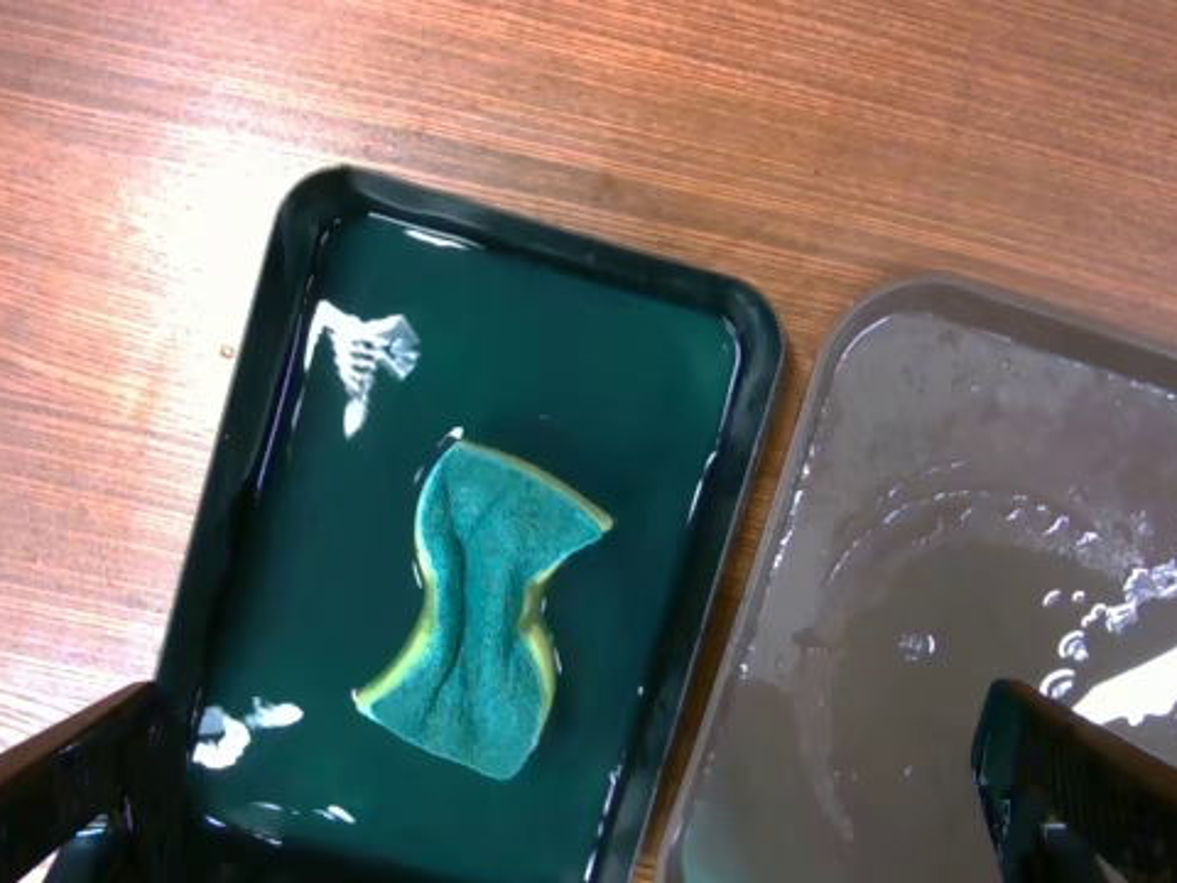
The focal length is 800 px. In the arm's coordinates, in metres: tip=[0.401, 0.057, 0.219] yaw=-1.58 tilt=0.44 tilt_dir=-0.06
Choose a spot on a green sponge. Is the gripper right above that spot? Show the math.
Green sponge: at (462, 695)
Spot straight below the gripper: (565, 524)
Offset right in the image ≈ -0.038 m
Offset up in the image ≈ -0.064 m
Image right, in the arm's axes = (cos(yaw), sin(yaw)) = (cos(-1.58), sin(-1.58)) = (-0.009, -1.000)
Image up, in the arm's axes = (-sin(yaw), cos(yaw)) = (1.000, -0.009)
Move = offset right × image right + offset up × image up = -0.038 × (-0.009, -1.000) + (-0.064) × (1.000, -0.009) = (-0.064, 0.039) m
New position = tip + move = (0.401, 0.057) + (-0.064, 0.039) = (0.337, 0.096) m
Distance to move = √((-0.064)² + 0.039²) = 0.075 m
Lined up (within 0.02 m)? 0.075 ≥ 0.02, so no
